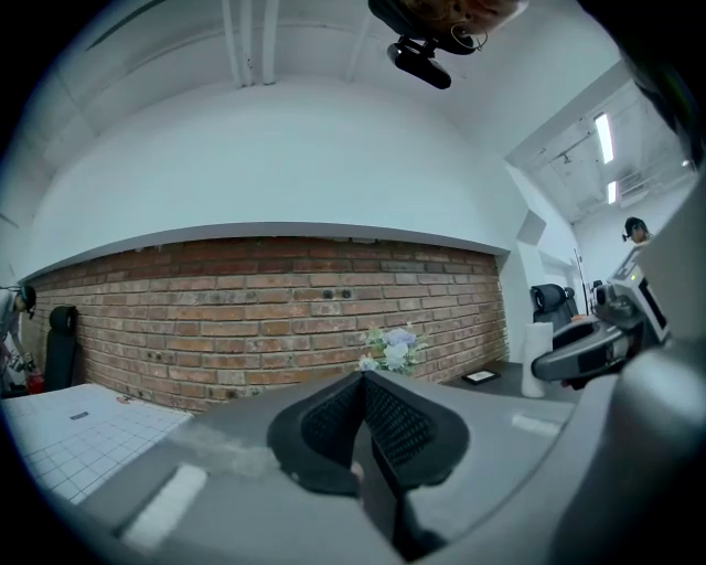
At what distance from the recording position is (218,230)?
1.503ft

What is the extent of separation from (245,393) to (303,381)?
0.218 meters

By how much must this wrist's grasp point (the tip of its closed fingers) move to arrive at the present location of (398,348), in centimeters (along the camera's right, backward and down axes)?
(10.9, -31.7, 11.9)

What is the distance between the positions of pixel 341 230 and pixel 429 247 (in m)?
0.480

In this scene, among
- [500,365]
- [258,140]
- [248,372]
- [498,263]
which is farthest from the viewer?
[498,263]

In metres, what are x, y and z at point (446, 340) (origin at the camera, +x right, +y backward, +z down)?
(0.426, -0.706, 0.264)

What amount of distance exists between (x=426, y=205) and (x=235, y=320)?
0.891 meters

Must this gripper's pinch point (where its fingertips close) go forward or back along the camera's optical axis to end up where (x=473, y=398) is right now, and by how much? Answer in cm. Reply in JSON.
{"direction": "back", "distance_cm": 5.1}

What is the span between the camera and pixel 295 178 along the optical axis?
20.78 inches

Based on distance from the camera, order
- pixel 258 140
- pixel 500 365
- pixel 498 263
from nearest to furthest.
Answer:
pixel 258 140, pixel 500 365, pixel 498 263

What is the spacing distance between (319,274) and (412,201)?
0.492m

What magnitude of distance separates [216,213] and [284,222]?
24.0cm

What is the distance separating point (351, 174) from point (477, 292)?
35.13 inches

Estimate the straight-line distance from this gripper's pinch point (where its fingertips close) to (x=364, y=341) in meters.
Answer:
0.527

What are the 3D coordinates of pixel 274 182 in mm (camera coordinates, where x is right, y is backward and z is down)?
(-291, -504, -364)

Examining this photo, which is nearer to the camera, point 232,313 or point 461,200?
point 232,313

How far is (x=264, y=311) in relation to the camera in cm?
54.2

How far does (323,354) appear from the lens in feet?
1.848

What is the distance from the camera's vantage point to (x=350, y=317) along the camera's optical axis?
0.618m

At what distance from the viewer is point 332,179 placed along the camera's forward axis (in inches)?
22.22

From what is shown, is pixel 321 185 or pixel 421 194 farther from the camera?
pixel 421 194

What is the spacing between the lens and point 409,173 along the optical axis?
68.1 centimetres

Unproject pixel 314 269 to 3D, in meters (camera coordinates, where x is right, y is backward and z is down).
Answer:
(-0.156, -0.622, -0.056)

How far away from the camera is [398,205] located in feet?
2.029

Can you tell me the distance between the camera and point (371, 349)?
2.002 feet

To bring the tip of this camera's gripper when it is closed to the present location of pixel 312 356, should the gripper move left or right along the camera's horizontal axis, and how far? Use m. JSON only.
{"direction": "left", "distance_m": 0.160}

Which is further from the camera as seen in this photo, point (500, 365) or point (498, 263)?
point (498, 263)
